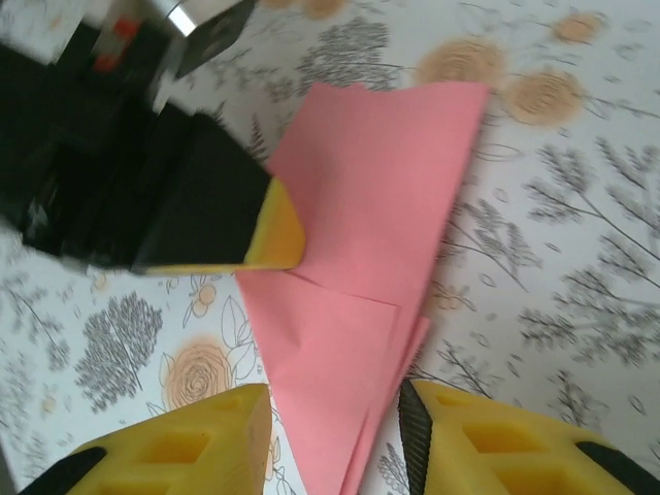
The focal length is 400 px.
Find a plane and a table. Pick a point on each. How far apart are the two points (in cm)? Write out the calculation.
Plane: pixel (361, 258), depth ≈ 17.5 cm
Table: pixel (557, 206), depth ≈ 15.8 cm
Difference in the image plane ≈ 7.9 cm
Depth difference = 17.5 - 15.8 = 1.7 cm
Distance = √(difference in the image plane² + depth difference²) = √(7.9² + 1.7²) = 8.1 cm
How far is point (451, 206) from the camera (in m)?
0.170
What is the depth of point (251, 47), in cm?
25.8
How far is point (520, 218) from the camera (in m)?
0.162
